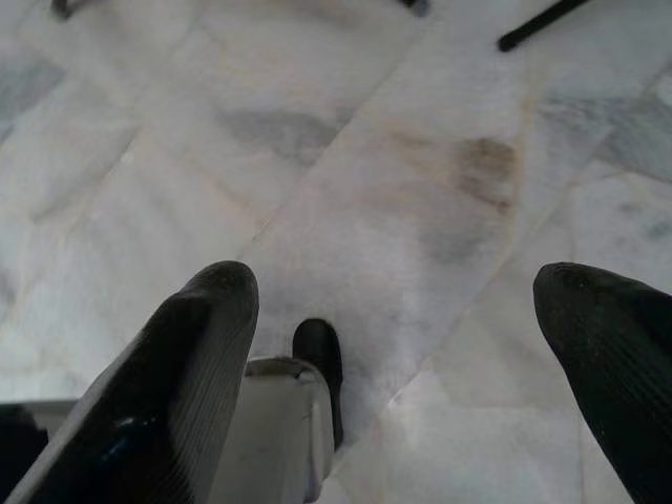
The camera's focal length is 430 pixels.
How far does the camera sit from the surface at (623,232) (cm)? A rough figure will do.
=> 62
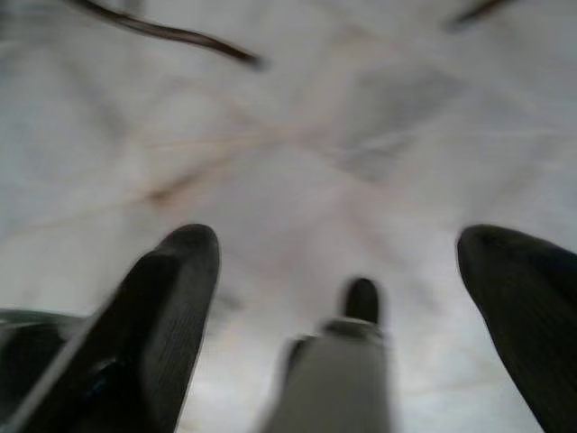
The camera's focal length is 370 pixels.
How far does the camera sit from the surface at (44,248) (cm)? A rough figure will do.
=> 76
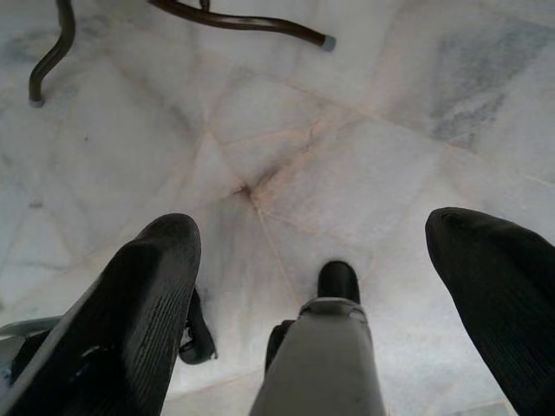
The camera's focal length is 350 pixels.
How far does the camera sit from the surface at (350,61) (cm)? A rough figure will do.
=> 66
